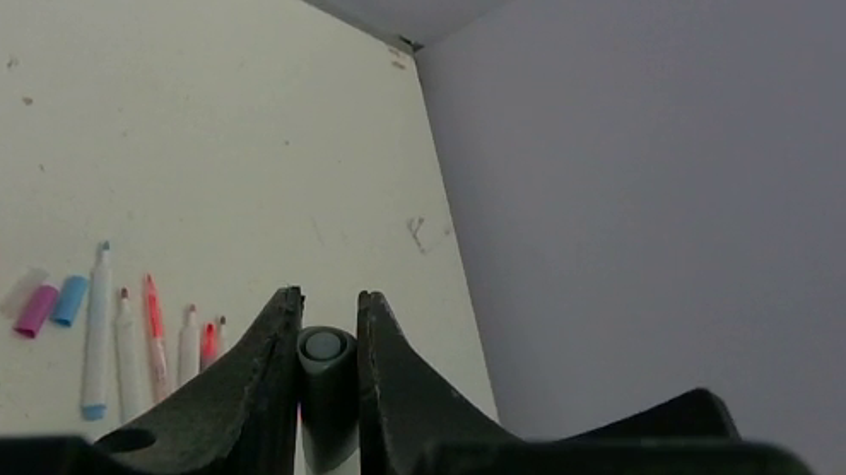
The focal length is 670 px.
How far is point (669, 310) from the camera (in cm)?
73.0
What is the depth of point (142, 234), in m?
0.471
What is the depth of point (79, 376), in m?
0.401
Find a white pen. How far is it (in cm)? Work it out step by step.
Position in the image: (96, 397)
Opposite edges: (93, 419), (99, 248)
Apparent span = √((99 − 93)² + (419 − 248)²) = 171 px
True span ≈ 10.8 cm
Depth = focal length × true span ÷ apparent span = 670 × 10.8 ÷ 171 = 42.3 cm
